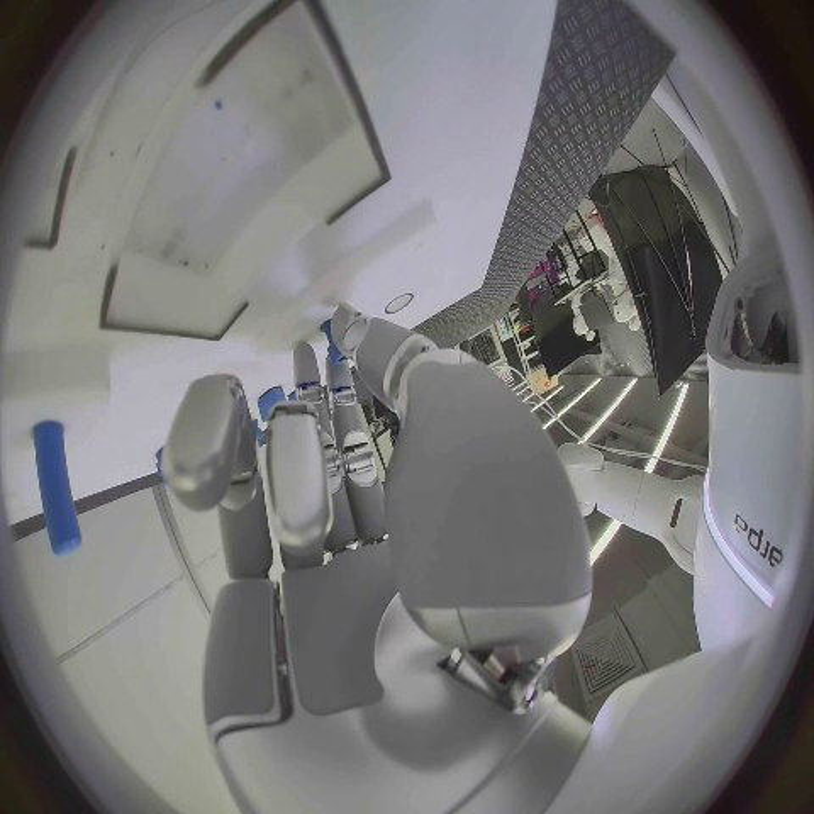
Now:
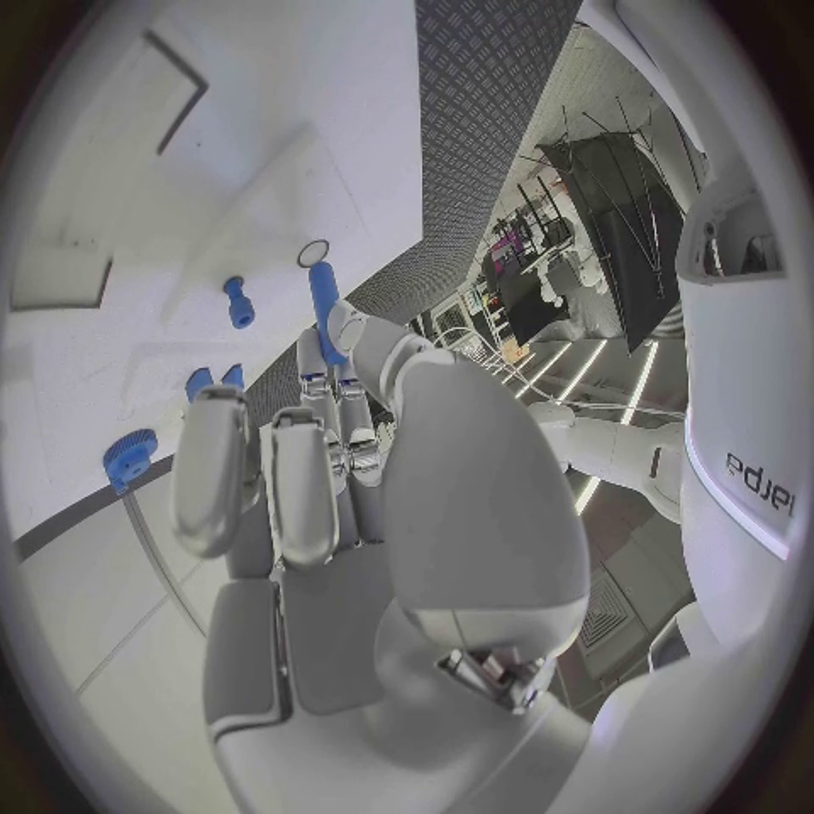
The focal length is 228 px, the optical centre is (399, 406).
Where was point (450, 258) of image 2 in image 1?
[498, 300]
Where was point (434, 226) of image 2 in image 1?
[494, 271]
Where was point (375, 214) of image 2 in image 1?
[452, 272]
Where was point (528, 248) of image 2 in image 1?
[562, 279]
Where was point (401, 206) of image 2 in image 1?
[473, 264]
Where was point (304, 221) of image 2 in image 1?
[400, 278]
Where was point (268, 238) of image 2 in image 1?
[369, 290]
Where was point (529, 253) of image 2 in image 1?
[564, 284]
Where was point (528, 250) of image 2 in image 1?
[562, 280]
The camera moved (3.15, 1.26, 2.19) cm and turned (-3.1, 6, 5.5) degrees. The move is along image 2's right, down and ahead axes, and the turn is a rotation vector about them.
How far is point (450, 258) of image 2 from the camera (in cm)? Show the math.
Match in image 1: (498, 300)
Lens distortion: too large to triangulate
Depth by eye ~ 32.0 cm
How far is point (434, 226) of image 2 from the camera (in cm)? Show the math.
Match in image 1: (494, 271)
Lens distortion: too large to triangulate
Depth by eye ~ 20.4 cm
